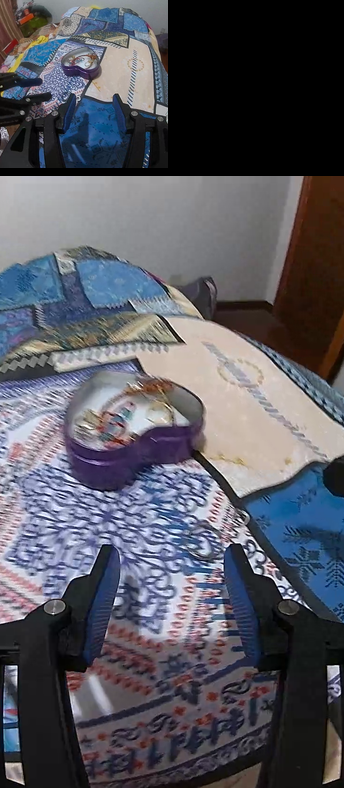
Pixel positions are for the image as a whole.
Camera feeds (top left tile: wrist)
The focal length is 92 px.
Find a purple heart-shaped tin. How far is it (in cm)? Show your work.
Position in the image: (81, 65)
Edge pixels: (63, 71), (98, 58)
Span in the image = √((98 - 63)² + (71 - 58)²) = 37 px
Actual span ≈ 9.7 cm
Distance from the camera = focal length × actual span / span in the image = 92 × 9.7 / 37 = 24.1 cm
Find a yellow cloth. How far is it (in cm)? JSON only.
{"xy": [40, 39], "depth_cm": 63.4}
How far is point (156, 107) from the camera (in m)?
0.162
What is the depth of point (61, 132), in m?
0.063
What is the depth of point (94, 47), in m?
0.311
